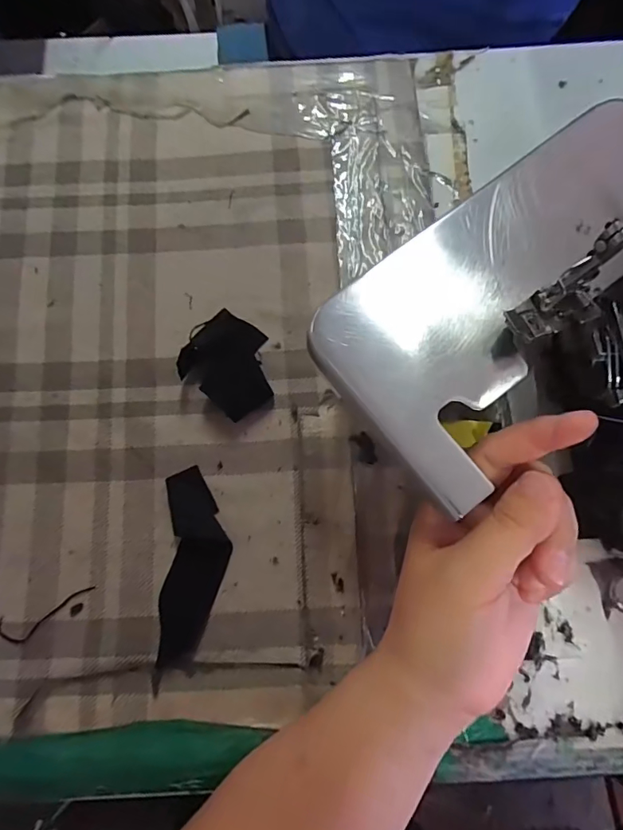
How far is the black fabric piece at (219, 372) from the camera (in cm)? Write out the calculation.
Edges: (192, 332), (273, 397)
Physical span ~ 6.8 cm
Apparent span = sqrt((273 - 192)**2 + (397 - 332)**2) = 104 px
Focal length ~ 460 px
Depth = focal length * physical span / apparent span = 460 * 6.8 / 104 = 30.1 cm
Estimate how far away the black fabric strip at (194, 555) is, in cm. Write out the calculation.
Edges: (197, 466), (184, 662)
Physical span ~ 11.8 cm
Apparent span = sqrt((197 - 184)**2 + (662 - 466)**2) = 196 px
Depth = focal length * physical span / apparent span = 460 * 11.8 / 196 = 27.7 cm
